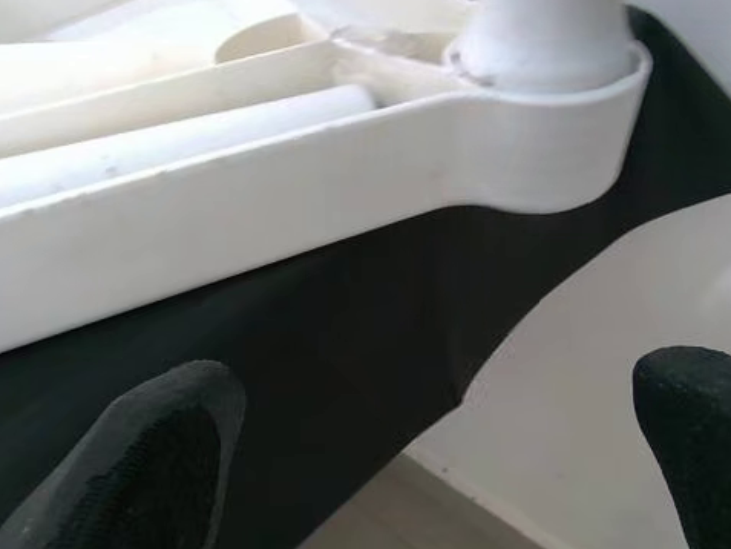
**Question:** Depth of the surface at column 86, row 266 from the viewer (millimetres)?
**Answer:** 167 mm

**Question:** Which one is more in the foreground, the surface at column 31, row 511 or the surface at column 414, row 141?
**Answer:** The surface at column 31, row 511

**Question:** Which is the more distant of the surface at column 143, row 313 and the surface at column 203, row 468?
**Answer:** The surface at column 143, row 313

